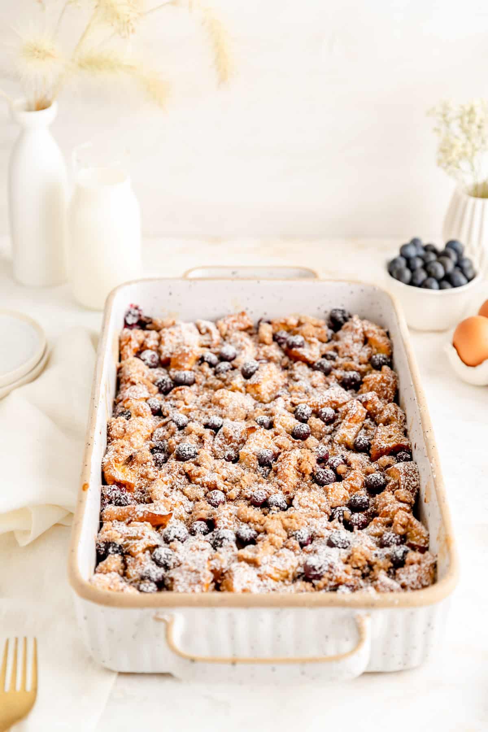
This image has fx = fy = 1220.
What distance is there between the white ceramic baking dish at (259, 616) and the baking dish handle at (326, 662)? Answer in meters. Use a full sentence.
Measured in 3D, the distance from the white ceramic baking dish at (259, 616) to the baking dish handle at (326, 662) is 0.050 m.
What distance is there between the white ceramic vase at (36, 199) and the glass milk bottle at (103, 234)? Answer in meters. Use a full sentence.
Measured in 3D, the distance from the white ceramic vase at (36, 199) to the glass milk bottle at (103, 234) is 0.078 m.
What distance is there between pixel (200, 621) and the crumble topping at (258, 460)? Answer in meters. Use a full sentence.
Measured in 3D, the distance from pixel (200, 621) to the crumble topping at (258, 460) is 0.175 m.
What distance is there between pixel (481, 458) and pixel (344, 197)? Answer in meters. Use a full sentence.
Measured in 3D, the distance from pixel (481, 458) to pixel (344, 197) is 0.386 m.
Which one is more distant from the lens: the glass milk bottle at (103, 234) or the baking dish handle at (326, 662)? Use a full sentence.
Comparing the glass milk bottle at (103, 234) with the baking dish handle at (326, 662), the object at greater depth is the glass milk bottle.
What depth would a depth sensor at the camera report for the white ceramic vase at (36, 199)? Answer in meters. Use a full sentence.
The white ceramic vase at (36, 199) is at a depth of 1.136 m.
